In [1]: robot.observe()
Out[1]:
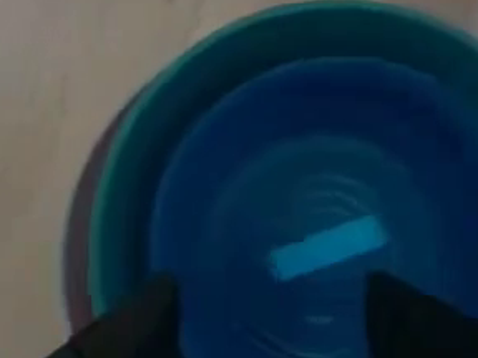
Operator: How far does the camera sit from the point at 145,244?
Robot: 6 inches.
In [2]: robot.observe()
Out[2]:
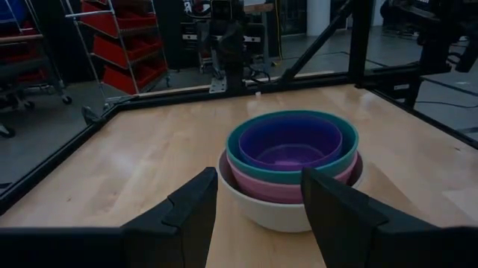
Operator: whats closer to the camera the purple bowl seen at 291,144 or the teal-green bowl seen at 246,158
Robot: The teal-green bowl.
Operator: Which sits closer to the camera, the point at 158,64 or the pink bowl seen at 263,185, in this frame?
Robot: The pink bowl seen at 263,185.
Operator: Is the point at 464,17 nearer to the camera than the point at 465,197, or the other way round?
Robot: The point at 465,197.
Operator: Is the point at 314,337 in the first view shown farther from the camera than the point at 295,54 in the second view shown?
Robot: No.
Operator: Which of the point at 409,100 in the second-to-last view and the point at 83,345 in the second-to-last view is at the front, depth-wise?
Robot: The point at 83,345 in the second-to-last view.
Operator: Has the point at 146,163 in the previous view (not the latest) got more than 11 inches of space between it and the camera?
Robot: No.
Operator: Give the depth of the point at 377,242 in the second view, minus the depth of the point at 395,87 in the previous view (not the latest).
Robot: -5 inches.
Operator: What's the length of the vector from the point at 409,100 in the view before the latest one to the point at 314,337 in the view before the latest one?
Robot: 3 inches.
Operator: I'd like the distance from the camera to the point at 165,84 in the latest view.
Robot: 145 inches.
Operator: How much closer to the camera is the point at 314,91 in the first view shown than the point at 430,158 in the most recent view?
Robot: 7 inches.
